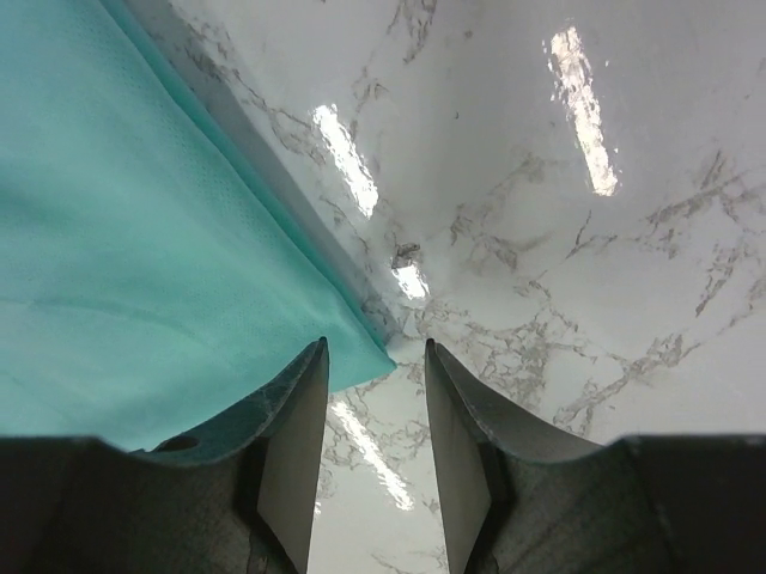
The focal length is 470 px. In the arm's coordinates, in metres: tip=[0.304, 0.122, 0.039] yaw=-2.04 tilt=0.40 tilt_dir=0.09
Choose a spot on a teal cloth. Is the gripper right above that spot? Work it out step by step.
Teal cloth: at (163, 286)
Spot straight below the gripper: (392, 304)
Error right in the picture ≈ -0.086 m
Error up in the picture ≈ 0.006 m
Picture right, in the arm's axes = (cos(yaw), sin(yaw)) = (cos(-2.04), sin(-2.04)) = (-0.452, -0.892)
Picture up, in the arm's axes = (-sin(yaw), cos(yaw)) = (0.892, -0.452)
Move = error right · picture right + error up · picture up = -0.086 · (-0.452, -0.892) + 0.006 · (0.892, -0.452) = (0.044, 0.074) m
New position = tip + move = (0.304, 0.122) + (0.044, 0.074) = (0.348, 0.196) m
Distance to move = √(0.044² + 0.074²) = 0.086 m
Lined up (within 0.02 m)? 0.086 ≥ 0.02, so no
